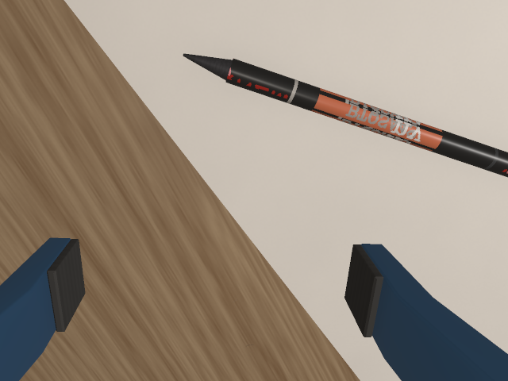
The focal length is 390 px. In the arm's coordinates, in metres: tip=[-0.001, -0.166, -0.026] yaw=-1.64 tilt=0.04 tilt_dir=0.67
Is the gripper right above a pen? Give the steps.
Pen: at (379, 121)
Going straight down, the gripper lands at: (218, 219)
Gap right in the picture ≈ 0.051 m
Gap up in the picture ≈ 0.040 m
Picture right, in the arm's axes = (cos(yaw), sin(yaw)) = (cos(-1.64), sin(-1.64)) = (-0.069, -0.998)
Picture up, in the arm's axes = (-sin(yaw), cos(yaw)) = (0.998, -0.069)
Move = gap right · picture right + gap up · picture up = 0.051 · (-0.069, -0.998) + 0.040 · (0.998, -0.069) = (0.036, -0.054) m
Target = tip + move = (-0.001, -0.166) + (0.036, -0.054) = (0.035, -0.220) m
Distance to move = √(0.036² + (-0.054)²) = 0.065 m
Lined up (within 0.02 m)? 0.065 ≥ 0.02, so no
